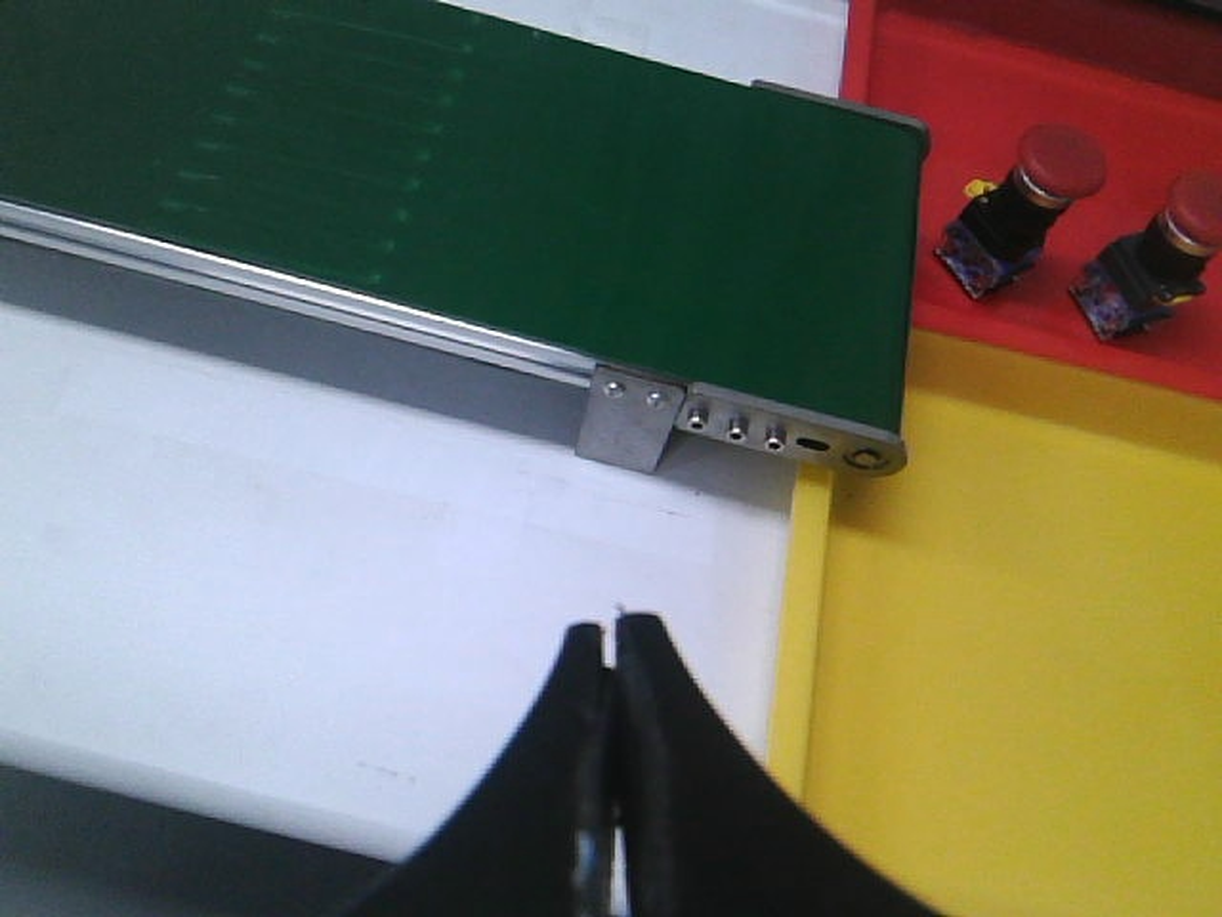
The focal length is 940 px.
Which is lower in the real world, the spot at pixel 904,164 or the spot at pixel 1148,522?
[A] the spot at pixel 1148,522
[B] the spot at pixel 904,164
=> A
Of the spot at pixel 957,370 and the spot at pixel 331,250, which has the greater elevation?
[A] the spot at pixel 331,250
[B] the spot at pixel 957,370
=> A
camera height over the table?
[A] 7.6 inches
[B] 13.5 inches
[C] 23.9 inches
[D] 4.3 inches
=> B
